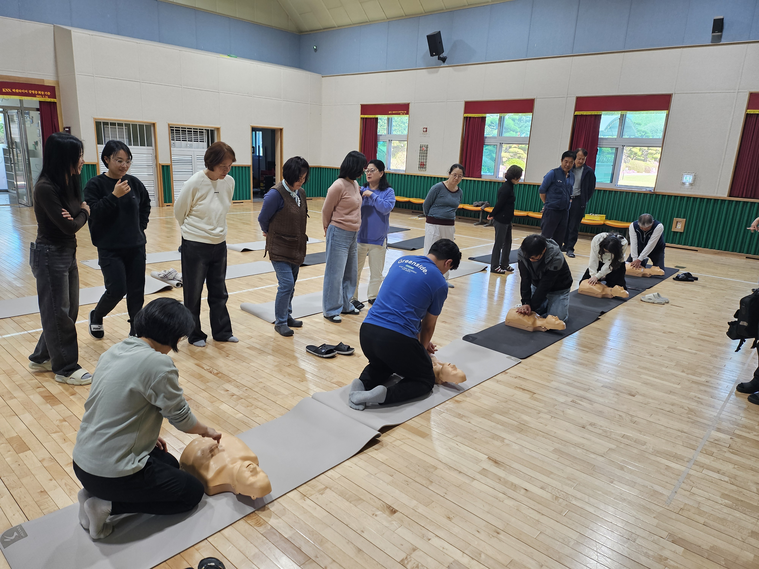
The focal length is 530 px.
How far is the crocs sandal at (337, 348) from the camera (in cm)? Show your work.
Endpoints: (324, 344), (349, 355)
True span ~ 22.1 cm
Span in pixels = sqrt((349 - 324)**2 + (355 - 344)**2) = 27 px
Distance from the camera = focal length * true span / span in pixels = 530 * 22.1 / 27 = 433.8 cm
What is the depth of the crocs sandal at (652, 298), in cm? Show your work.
Endpoints: (641, 296), (668, 299)
True span ~ 32.9 cm
Span in pixels = sqrt((668 - 641)**2 + (299 - 296)**2) = 27 px
Distance from the camera = focal length * true span / span in pixels = 530 * 32.9 / 27 = 645.8 cm
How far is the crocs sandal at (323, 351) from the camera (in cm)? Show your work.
Endpoints: (306, 350), (335, 350)
True span ~ 24.1 cm
Span in pixels = 335 - 306 = 29 px
Distance from the camera = focal length * true span / span in pixels = 530 * 24.1 / 29 = 440.4 cm
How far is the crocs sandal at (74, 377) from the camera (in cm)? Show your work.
Endpoints: (54, 377), (92, 376)
True span ~ 25.4 cm
Span in pixels = sqrt((92 - 54)**2 + (377 - 376)**2) = 38 px
Distance from the camera = focal length * true span / span in pixels = 530 * 25.4 / 38 = 354.3 cm
